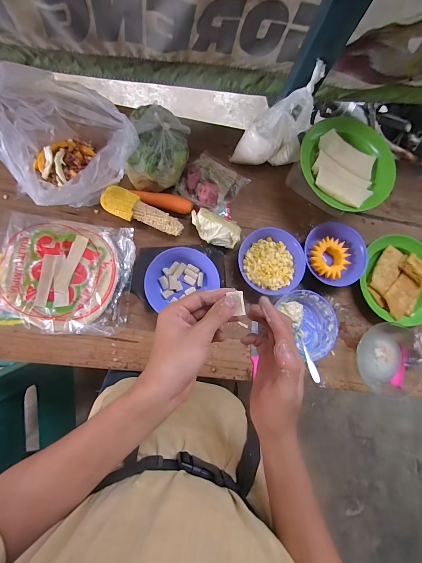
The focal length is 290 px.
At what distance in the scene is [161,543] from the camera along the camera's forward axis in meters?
0.225

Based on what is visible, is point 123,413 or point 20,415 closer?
point 123,413

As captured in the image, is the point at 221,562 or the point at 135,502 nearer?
the point at 221,562

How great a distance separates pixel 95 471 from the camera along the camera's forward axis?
0.278 m

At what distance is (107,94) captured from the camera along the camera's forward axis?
1.857 m

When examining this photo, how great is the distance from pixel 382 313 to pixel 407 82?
86.5 cm

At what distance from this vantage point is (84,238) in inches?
24.17

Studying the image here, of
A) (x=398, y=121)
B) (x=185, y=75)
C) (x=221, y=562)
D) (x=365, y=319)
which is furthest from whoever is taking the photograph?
(x=398, y=121)

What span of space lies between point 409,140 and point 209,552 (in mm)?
2157

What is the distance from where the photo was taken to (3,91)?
0.472 m

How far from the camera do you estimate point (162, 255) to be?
0.597 m

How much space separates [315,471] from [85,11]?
2.092 meters

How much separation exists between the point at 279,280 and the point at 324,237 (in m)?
0.168

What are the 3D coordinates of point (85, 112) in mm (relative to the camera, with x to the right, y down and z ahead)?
(-248, -334, 566)

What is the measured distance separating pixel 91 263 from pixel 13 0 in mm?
710

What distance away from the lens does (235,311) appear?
0.302 metres

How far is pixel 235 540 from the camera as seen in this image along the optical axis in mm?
243

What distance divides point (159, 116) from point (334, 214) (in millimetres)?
488

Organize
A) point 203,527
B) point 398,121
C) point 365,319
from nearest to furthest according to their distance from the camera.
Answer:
point 203,527 < point 365,319 < point 398,121

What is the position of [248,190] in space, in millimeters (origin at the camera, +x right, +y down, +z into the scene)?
(94, -226, 715)

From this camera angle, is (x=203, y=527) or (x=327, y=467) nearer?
(x=203, y=527)

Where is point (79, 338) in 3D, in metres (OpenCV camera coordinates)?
(-0.270, 0.116, 0.588)

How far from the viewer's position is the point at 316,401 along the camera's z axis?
5.121 feet
